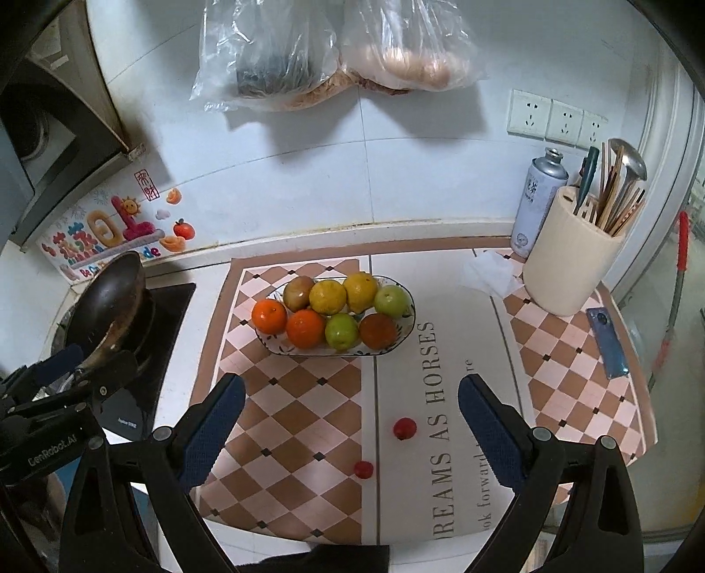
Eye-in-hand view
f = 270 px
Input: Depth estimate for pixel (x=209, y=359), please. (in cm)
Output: about 46.5 cm
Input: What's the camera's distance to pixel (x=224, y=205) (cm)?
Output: about 51.1 cm
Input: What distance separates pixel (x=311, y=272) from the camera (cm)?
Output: about 56.2 cm
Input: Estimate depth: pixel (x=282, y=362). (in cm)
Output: about 44.6 cm
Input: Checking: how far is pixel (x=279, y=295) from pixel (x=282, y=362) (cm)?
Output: about 13.2 cm
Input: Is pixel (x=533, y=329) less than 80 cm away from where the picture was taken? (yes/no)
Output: yes
